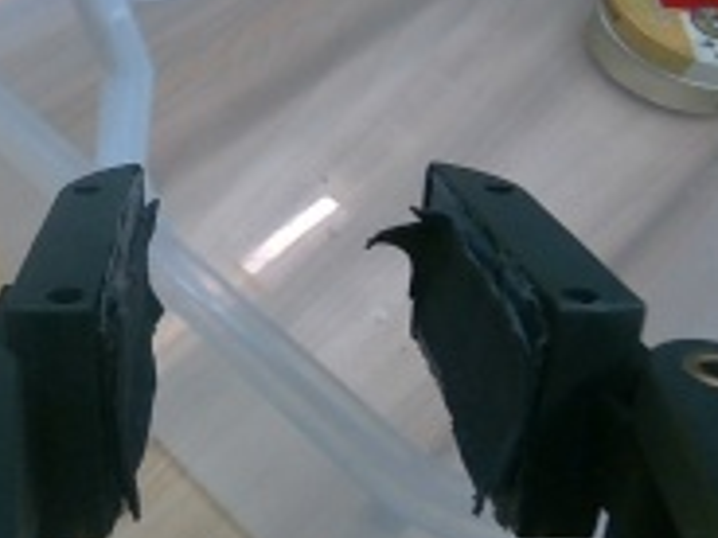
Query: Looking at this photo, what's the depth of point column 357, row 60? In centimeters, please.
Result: 31.7
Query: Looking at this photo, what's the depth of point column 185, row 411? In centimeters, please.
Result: 22.2
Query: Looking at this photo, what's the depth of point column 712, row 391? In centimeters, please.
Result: 7.5
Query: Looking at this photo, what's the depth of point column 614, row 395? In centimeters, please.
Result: 8.1
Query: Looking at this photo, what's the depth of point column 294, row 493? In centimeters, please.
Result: 20.6
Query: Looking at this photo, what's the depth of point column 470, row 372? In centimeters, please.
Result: 9.6
